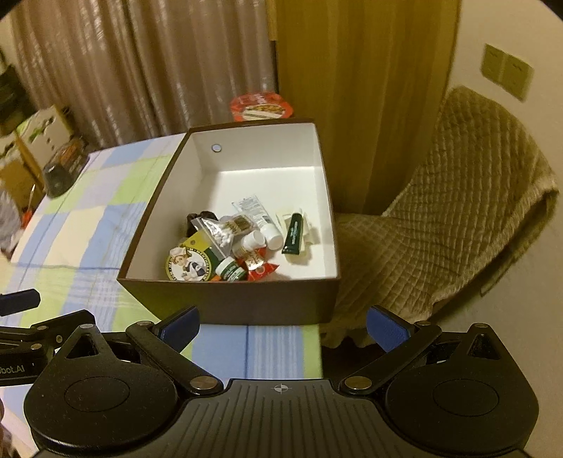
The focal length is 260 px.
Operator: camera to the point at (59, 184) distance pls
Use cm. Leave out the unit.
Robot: 54.4
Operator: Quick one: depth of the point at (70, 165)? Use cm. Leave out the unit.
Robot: 57.0
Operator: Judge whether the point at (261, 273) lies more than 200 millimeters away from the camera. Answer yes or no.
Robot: Yes.
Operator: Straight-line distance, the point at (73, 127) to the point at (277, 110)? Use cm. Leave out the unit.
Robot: 175.7
